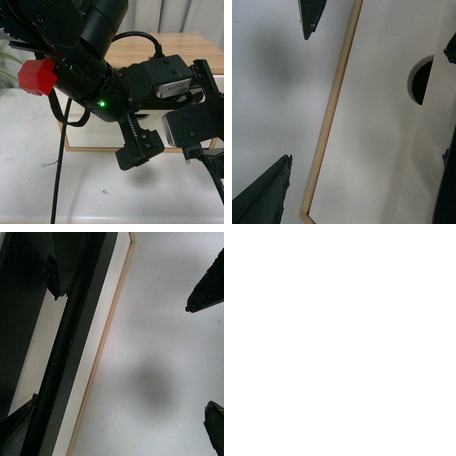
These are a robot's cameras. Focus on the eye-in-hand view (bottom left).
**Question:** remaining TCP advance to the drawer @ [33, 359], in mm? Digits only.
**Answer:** 31

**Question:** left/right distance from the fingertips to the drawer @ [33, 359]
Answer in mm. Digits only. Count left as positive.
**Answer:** 52

